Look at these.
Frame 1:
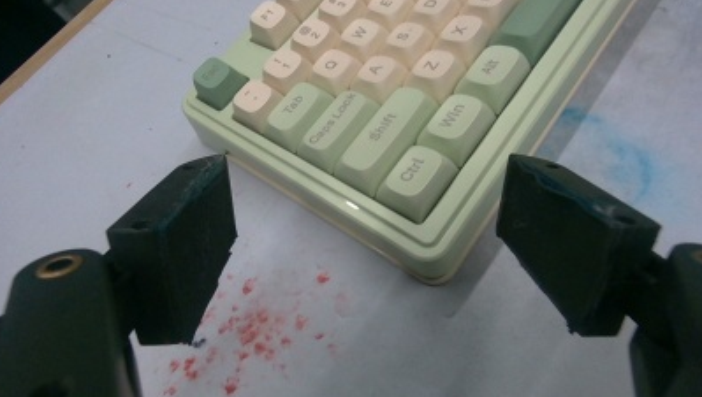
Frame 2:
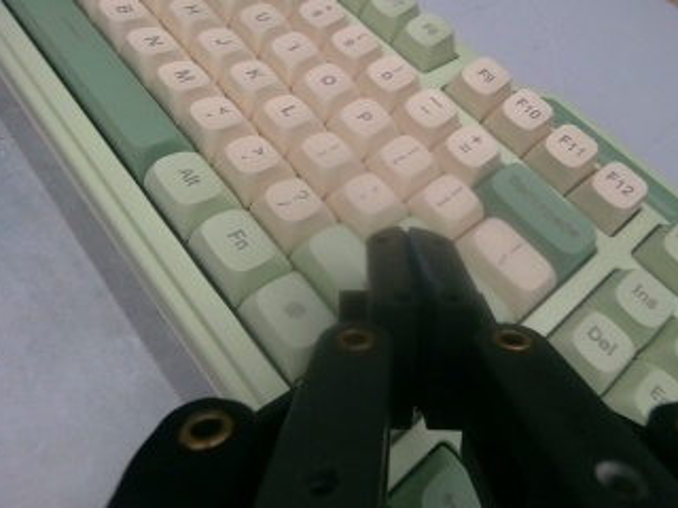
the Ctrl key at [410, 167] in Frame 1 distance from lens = 12 cm
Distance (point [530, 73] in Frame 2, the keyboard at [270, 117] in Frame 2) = 16 cm
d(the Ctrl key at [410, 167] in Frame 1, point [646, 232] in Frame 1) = 6 cm
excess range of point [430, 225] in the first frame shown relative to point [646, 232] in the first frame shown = 5 cm
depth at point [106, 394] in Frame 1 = 5 cm
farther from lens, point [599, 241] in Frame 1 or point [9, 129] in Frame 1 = point [9, 129] in Frame 1
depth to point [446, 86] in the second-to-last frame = 13 cm
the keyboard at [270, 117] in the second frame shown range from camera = 14 cm
